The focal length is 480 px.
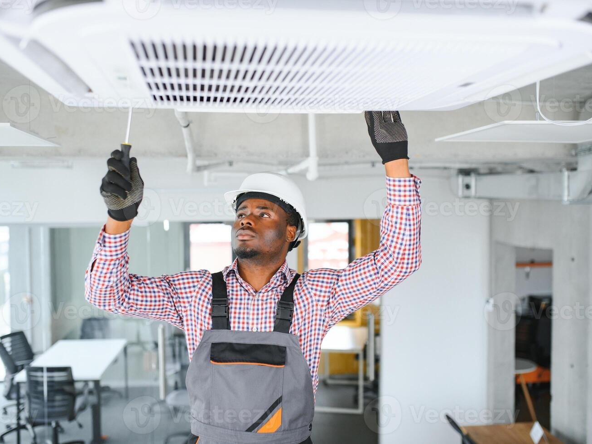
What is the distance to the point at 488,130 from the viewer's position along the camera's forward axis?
1.67 m

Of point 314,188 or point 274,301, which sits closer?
point 274,301

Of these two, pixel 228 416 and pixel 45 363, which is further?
pixel 45 363

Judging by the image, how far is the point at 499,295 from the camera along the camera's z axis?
4934 millimetres

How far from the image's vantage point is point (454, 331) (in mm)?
5006

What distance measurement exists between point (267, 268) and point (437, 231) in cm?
362

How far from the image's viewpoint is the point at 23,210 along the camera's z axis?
472 centimetres

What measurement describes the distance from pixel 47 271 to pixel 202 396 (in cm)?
395

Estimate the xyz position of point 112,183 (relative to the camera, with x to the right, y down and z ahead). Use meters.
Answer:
(-0.43, -0.09, 1.10)

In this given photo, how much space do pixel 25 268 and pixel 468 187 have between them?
4.47 meters

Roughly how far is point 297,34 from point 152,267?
4658 millimetres

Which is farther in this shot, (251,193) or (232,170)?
(232,170)

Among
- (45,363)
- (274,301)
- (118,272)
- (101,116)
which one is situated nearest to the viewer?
(118,272)

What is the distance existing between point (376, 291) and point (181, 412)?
407 centimetres

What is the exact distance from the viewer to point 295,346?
155cm

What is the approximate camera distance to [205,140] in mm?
3131

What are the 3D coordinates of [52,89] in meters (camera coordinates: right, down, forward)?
(-0.38, -0.21, 0.75)

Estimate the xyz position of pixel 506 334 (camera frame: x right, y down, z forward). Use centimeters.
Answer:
(215, 115, 486)

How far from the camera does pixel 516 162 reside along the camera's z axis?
3.57 metres

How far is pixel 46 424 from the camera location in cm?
464

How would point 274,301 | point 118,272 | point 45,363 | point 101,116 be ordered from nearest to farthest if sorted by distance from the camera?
point 118,272
point 274,301
point 101,116
point 45,363

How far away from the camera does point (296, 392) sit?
5.01 ft

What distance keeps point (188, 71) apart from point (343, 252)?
6.49 metres
